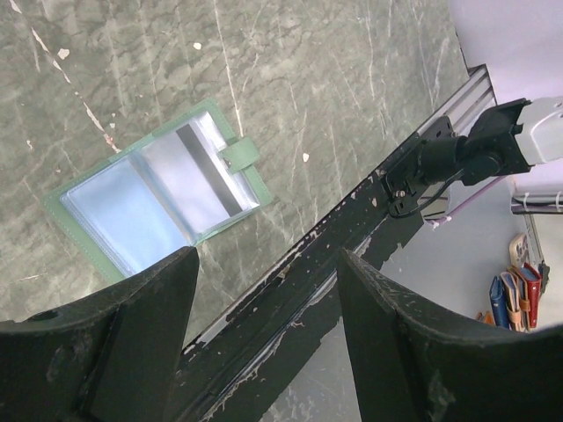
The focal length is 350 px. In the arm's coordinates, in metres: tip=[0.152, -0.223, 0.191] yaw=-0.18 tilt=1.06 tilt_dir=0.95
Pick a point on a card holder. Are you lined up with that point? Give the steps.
Card holder: pixel (186, 182)
Where the gripper would land, going straight down: (160, 242)
Error right in the picture ≈ 0.016 m
Error up in the picture ≈ 0.050 m
Picture right, in the arm's axes = (cos(yaw), sin(yaw)) = (cos(-0.18), sin(-0.18)) = (0.984, -0.179)
Picture up, in the arm's axes = (-sin(yaw), cos(yaw)) = (0.179, 0.984)
Move = error right * picture right + error up * picture up = 0.016 * (0.984, -0.179) + 0.050 * (0.179, 0.984) = (0.025, 0.046) m
New position = tip + move = (0.152, -0.223) + (0.025, 0.046) = (0.177, -0.177) m
Length of the move = sqrt(0.025^2 + 0.046^2) = 0.052 m
Lined up (within 0.02 m)? 0.052 >= 0.02, so no
